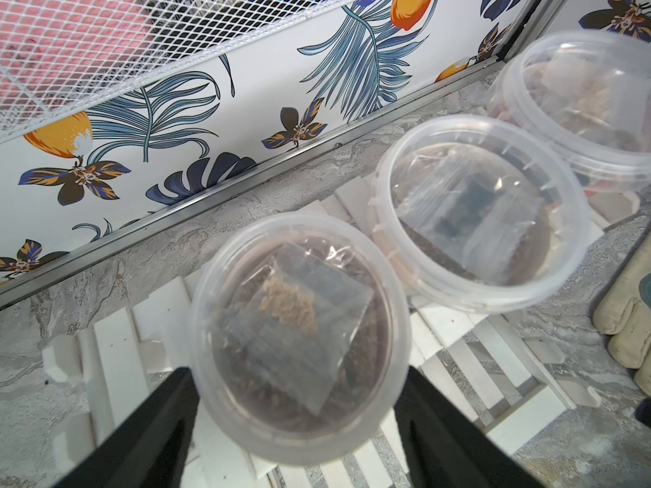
Input: Say whether the spot at (243, 357) is located less than 10 cm from the camera that shot this. (Y/N)
Output: Y.
Input: Estimate depth: the spot at (195, 256). Tell me briefly.
Output: 44.0 cm from the camera.
Input: Camera-to-spot at (261, 394) range? Tell me briefly.
Output: I'd say 8.0 cm.
Input: does the spot at (158, 250) exceed 30 cm in distance from the camera
(Y/N)
Output: Y.
